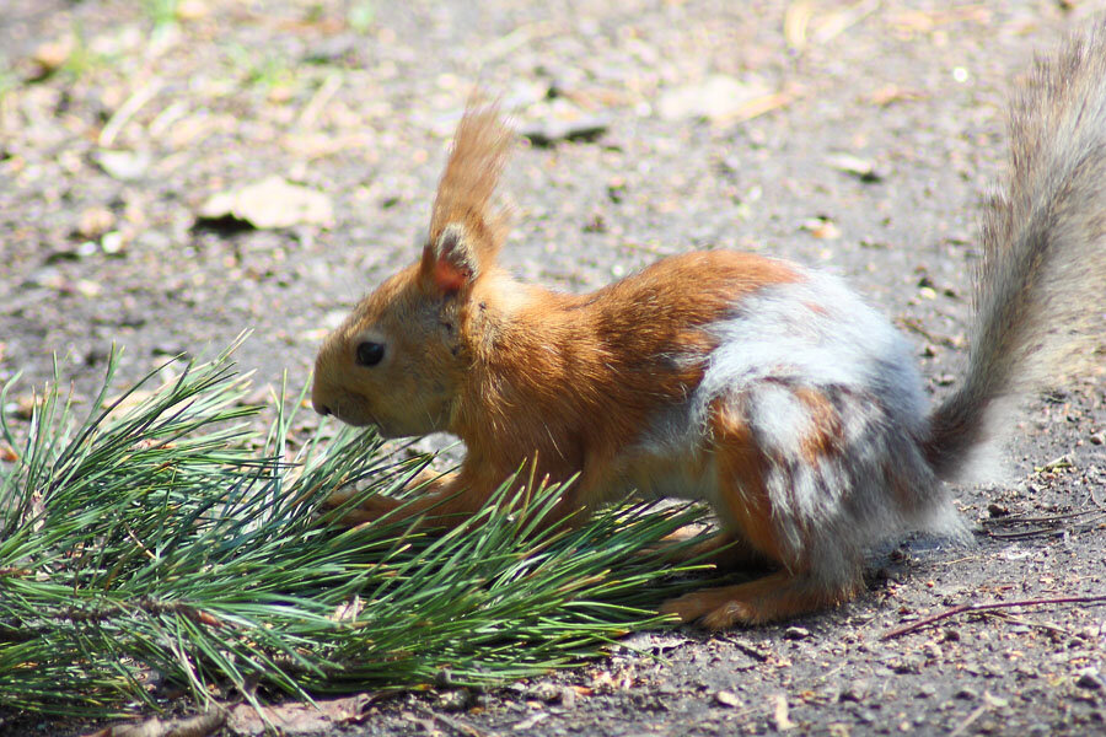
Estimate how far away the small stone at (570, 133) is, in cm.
412.0
